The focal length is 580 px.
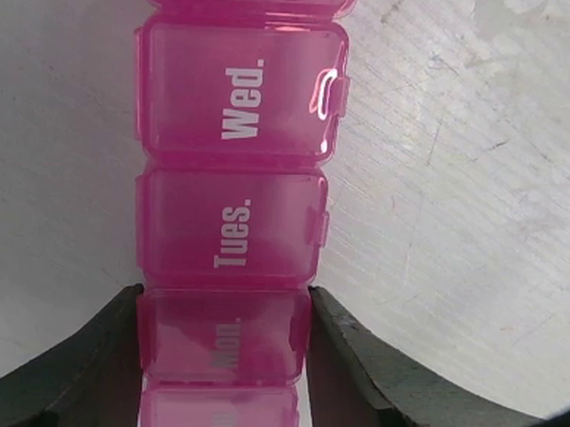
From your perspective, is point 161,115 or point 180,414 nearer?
point 161,115

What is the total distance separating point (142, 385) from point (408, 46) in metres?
0.098

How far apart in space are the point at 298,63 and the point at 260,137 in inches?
0.61

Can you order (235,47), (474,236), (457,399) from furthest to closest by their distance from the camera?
(474,236)
(235,47)
(457,399)

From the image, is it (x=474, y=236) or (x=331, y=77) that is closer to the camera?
(x=331, y=77)

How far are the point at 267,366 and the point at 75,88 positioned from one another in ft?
0.255

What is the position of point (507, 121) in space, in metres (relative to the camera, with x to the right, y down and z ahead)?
(0.053, -0.022, 0.142)

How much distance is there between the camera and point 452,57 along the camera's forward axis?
134 mm

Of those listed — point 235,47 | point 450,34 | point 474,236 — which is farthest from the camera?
point 474,236

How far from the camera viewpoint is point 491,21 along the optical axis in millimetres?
132

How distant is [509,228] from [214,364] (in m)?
0.084

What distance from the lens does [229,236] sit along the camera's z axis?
0.397 feet

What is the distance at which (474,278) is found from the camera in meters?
0.161

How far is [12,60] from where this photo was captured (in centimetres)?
12.1

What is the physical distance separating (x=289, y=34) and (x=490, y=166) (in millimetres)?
68

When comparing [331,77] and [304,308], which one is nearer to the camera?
[331,77]

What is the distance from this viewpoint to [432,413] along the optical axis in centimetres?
7.2

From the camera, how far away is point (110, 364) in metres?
0.097

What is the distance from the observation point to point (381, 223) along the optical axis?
0.492 feet

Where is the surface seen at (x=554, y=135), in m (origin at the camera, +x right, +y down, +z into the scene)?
(0.065, -0.019, 0.146)

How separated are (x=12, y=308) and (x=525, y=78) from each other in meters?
0.140

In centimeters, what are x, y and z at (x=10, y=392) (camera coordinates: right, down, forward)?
(-3.9, 2.5, 7.7)

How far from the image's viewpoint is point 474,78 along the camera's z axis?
5.38 inches
